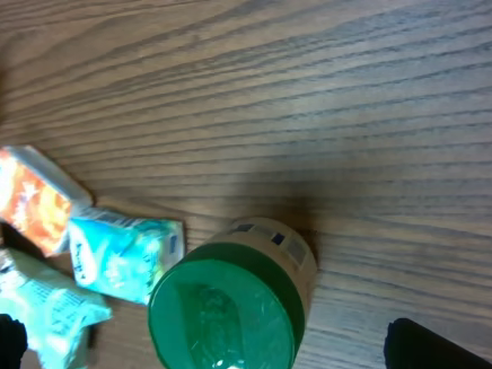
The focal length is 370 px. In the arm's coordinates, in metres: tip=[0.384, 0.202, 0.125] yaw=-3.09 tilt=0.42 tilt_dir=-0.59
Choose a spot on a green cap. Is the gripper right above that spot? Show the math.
Green cap: at (226, 302)
Spot straight below the gripper: (259, 265)
Error right in the image ~ -0.011 m
Error up in the image ~ -0.013 m
Image right, in the arm's axes = (cos(yaw), sin(yaw)) = (cos(-3.09), sin(-3.09)) = (-0.999, -0.052)
Image up, in the arm's axes = (-sin(yaw), cos(yaw)) = (0.052, -0.999)
Move = error right * image right + error up * image up = -0.011 * (-0.999, -0.052) + (-0.013) * (0.052, -0.999) = (0.010, 0.014) m
Goal = tip + move = (0.384, 0.202) + (0.010, 0.014) = (0.394, 0.216) m
Distance to move = sqrt(0.010**2 + 0.014**2) = 0.017 m
Lined up (within 0.02 m)? 0.017 < 0.02, so yes
